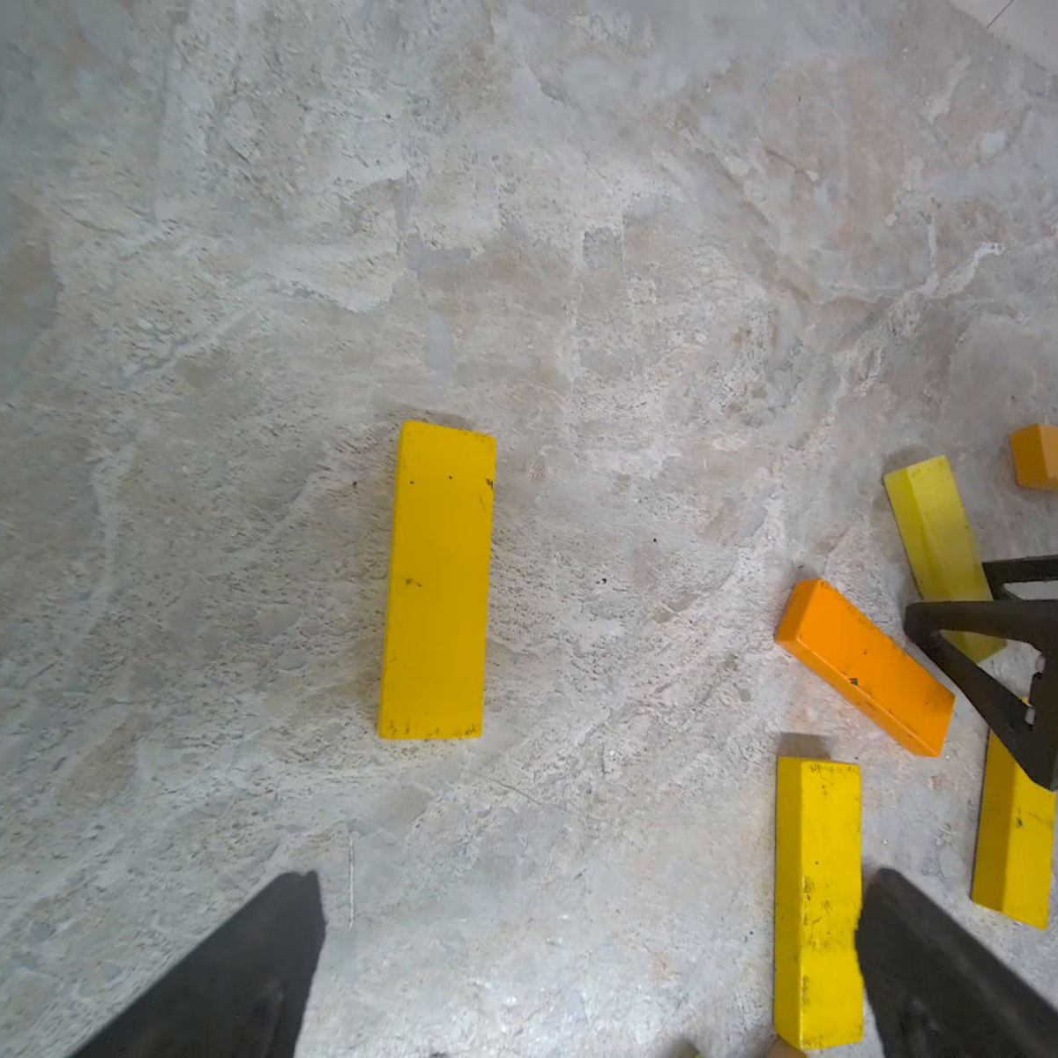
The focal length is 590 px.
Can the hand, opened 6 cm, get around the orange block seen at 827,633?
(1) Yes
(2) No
1
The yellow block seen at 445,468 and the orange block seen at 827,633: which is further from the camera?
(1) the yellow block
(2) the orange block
2
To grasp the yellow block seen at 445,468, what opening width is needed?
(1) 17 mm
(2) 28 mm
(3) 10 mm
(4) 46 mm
2
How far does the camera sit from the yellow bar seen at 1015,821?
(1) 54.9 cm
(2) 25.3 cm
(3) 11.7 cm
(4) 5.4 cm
2
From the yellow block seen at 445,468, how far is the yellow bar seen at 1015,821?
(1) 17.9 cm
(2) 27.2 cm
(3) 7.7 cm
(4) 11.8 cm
2
